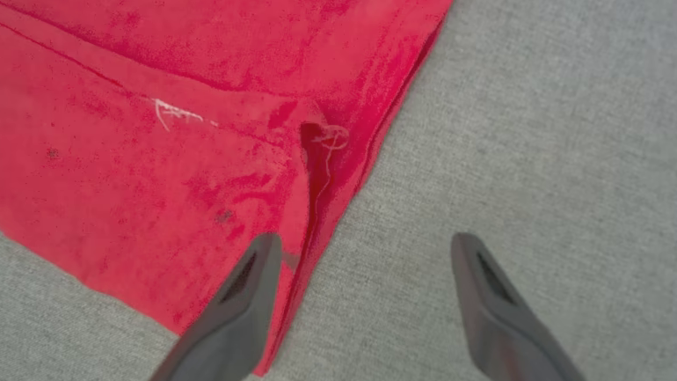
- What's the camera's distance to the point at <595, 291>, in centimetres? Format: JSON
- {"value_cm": 17.2}
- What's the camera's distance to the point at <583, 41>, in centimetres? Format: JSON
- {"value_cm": 18.4}
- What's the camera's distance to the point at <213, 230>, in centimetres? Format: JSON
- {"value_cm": 17.8}
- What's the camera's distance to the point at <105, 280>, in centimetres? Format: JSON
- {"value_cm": 18.2}
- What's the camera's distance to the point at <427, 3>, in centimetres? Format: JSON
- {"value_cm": 18.0}
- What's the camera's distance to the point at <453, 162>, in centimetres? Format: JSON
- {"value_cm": 17.8}
